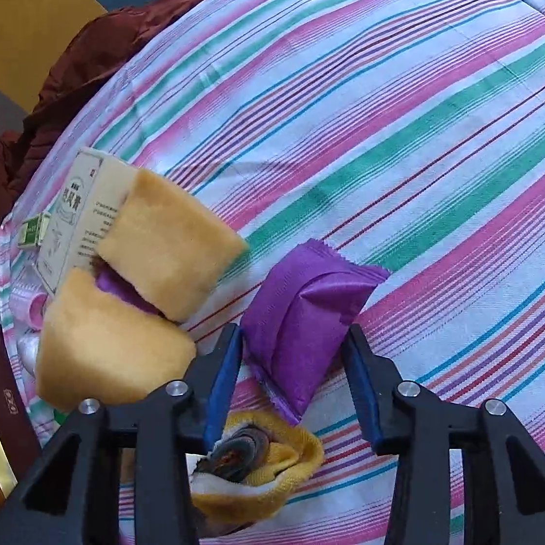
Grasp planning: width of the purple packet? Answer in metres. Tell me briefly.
The true width of the purple packet is 0.039 m.

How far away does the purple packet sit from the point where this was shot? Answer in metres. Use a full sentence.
The estimated depth of the purple packet from the camera is 0.103 m.

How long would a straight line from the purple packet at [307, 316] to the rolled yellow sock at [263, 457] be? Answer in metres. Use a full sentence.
The estimated distance from the rolled yellow sock to the purple packet is 0.064 m.

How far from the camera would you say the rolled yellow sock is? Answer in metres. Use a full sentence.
By my estimate, the rolled yellow sock is 0.102 m from the camera.

